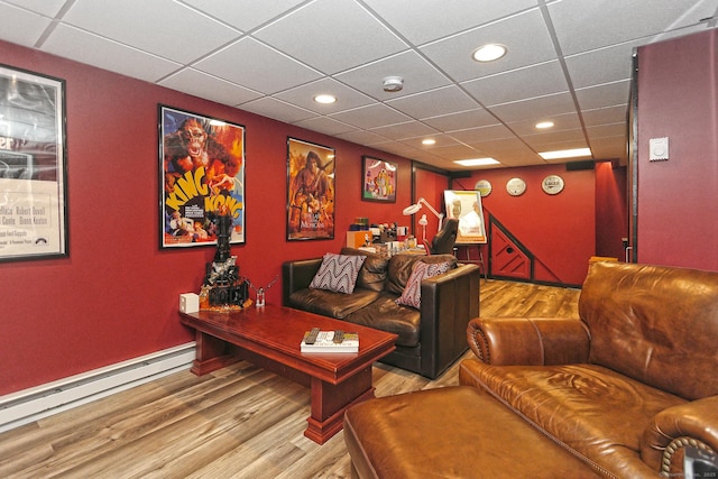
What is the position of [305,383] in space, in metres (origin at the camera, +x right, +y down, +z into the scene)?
(-0.38, 1.01, 2.47)

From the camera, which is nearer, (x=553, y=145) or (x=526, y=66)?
(x=526, y=66)

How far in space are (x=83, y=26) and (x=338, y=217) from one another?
3.03 meters

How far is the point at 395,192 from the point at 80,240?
13.7 ft

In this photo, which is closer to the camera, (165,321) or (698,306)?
(698,306)

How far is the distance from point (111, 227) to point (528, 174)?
21.7ft

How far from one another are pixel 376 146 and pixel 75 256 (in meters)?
3.66

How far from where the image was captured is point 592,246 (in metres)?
6.09

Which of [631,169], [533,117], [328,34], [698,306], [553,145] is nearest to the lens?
[698,306]

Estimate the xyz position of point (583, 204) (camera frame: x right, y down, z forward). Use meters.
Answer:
(3.96, -0.61, 6.15)

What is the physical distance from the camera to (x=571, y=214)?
20.6 feet

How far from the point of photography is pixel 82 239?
2352 mm

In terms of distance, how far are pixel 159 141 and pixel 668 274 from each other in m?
3.37

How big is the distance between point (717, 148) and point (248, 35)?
2.65m

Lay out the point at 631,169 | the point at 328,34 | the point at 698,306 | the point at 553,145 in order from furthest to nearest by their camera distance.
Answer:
the point at 553,145 → the point at 631,169 → the point at 328,34 → the point at 698,306

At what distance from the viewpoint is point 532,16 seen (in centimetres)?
176

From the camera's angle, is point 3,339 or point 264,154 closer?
point 3,339

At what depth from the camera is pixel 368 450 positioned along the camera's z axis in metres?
1.23

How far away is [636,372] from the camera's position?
1704mm

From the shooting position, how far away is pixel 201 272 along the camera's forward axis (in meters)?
3.04

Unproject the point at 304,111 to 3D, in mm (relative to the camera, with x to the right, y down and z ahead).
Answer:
(-522, -1227, 3350)

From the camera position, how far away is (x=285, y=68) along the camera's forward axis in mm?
2395

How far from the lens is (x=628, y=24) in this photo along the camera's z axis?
1836mm
